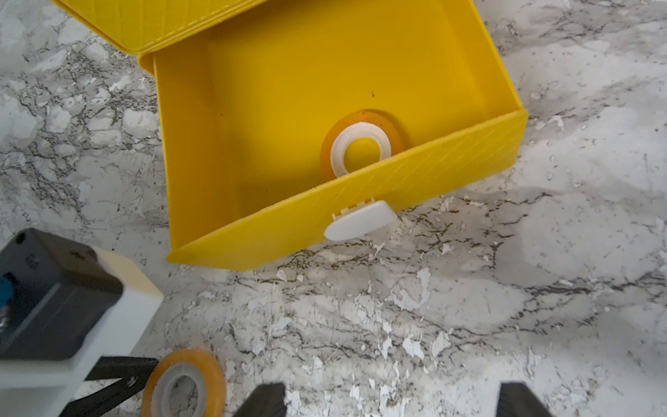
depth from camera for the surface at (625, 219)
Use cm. 18.1 cm
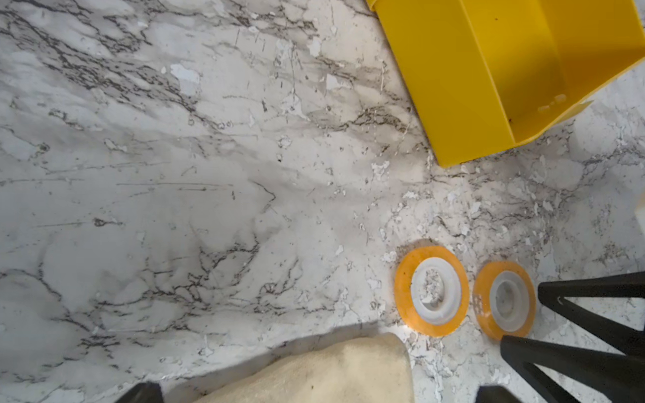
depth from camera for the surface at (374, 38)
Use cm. 23.5 cm
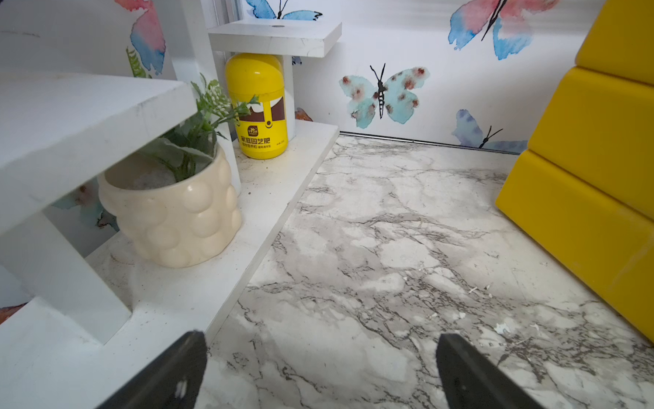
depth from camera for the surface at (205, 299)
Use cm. 20.4 cm
